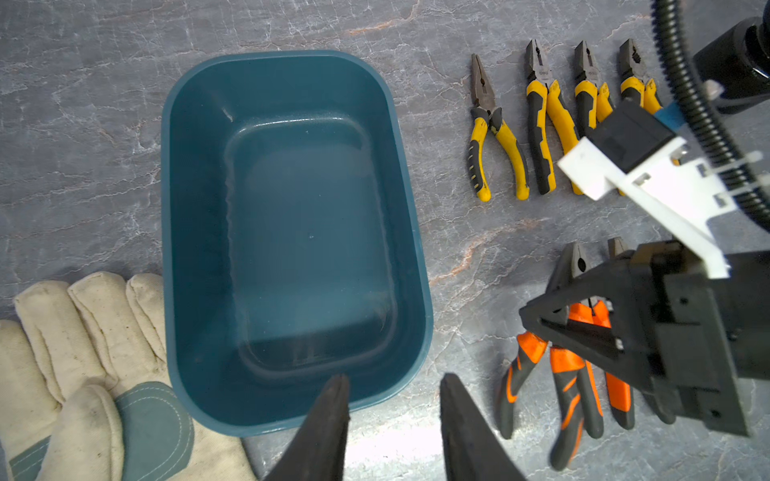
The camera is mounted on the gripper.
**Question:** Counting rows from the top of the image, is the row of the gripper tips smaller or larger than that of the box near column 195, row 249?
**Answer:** The row number is larger for the gripper tips.

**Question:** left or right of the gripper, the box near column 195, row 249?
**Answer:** Confirmed: left.

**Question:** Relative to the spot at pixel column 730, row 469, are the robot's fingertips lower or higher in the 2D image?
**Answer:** The robot's fingertips are higher in the 2D image.

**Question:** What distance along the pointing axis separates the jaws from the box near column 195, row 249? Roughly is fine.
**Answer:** 11 cm ahead.

